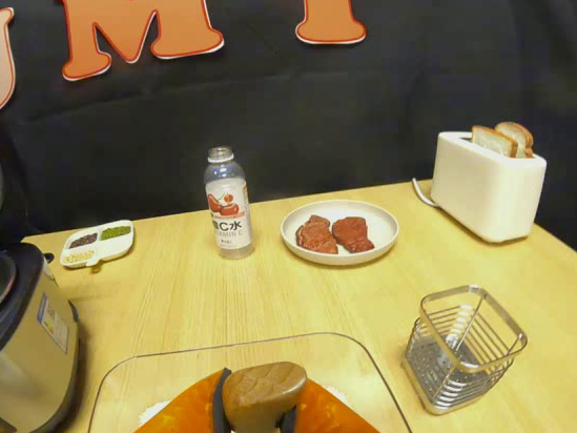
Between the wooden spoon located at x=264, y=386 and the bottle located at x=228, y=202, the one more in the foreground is the wooden spoon.
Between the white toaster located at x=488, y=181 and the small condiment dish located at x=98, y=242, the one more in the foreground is the white toaster.
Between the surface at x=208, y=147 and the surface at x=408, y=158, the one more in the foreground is the surface at x=208, y=147.
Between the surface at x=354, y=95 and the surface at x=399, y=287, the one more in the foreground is the surface at x=399, y=287.
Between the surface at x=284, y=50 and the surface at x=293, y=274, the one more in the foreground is the surface at x=293, y=274.
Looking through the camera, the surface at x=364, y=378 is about 29.3 cm away.
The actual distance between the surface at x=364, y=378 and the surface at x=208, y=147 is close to 60.9 cm.
